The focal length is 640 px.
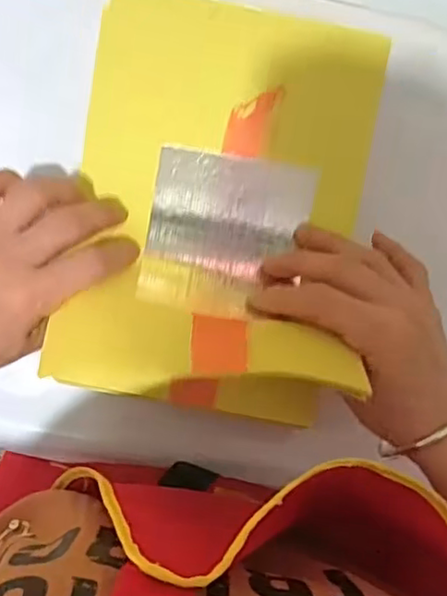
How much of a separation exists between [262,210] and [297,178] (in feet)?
0.085

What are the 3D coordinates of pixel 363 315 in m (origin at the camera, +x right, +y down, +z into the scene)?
(0.069, 0.010, 0.322)

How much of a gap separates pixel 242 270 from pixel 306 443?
130 mm

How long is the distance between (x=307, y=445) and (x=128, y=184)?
200 mm

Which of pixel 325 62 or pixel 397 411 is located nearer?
pixel 397 411

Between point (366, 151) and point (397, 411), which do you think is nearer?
point (397, 411)

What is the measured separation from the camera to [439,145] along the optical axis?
445 millimetres

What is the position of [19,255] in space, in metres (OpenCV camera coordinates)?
(-0.099, -0.020, 0.311)

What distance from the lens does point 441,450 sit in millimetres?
318

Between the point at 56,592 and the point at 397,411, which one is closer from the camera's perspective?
the point at 56,592

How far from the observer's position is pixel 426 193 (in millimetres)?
452

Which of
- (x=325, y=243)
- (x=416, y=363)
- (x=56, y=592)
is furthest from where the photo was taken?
(x=325, y=243)

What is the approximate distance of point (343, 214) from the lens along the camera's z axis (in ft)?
1.256

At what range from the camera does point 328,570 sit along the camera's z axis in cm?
23.1

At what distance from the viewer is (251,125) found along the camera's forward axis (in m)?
0.379

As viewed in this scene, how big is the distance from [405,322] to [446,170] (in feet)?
0.555

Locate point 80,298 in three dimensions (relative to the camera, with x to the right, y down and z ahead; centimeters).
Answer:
(-7.2, 0.1, 32.1)

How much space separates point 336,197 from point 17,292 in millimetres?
188

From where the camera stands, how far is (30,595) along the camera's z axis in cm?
17.4

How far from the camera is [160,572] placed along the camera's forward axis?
0.188m

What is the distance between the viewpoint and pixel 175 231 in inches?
14.54

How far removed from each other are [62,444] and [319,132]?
0.254 metres

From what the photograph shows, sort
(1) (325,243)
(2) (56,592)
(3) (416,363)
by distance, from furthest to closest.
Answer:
(1) (325,243)
(3) (416,363)
(2) (56,592)
